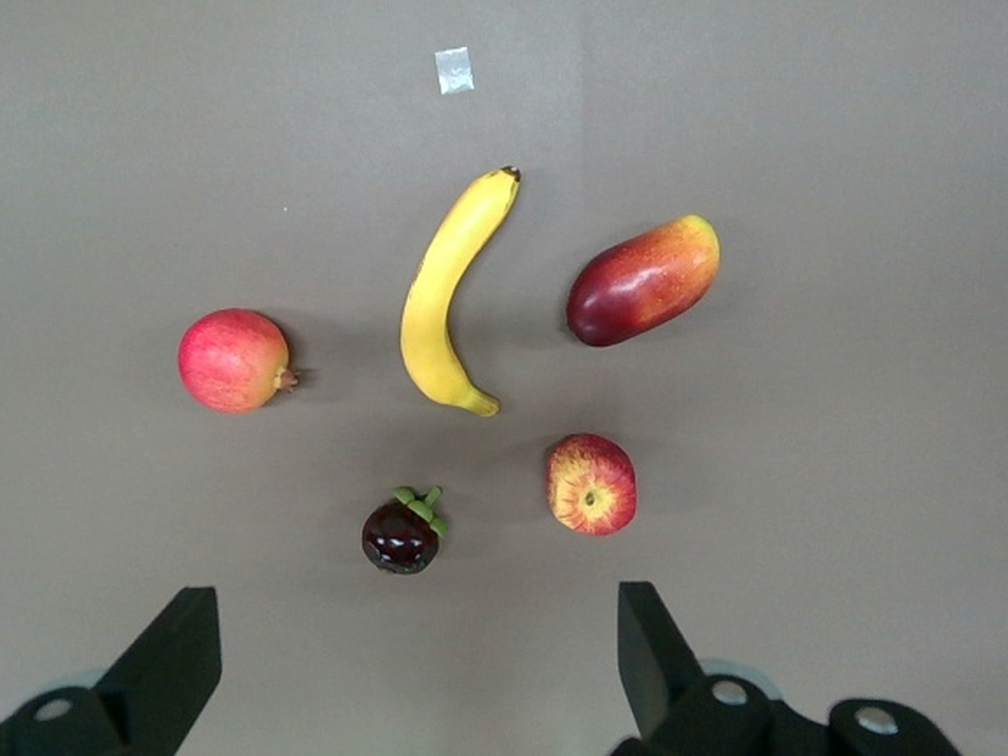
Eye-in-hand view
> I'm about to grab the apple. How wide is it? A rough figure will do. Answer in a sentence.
The apple has a width of 0.07 m.
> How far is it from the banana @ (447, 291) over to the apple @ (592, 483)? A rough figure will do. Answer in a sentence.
The banana and the apple are 0.18 m apart.
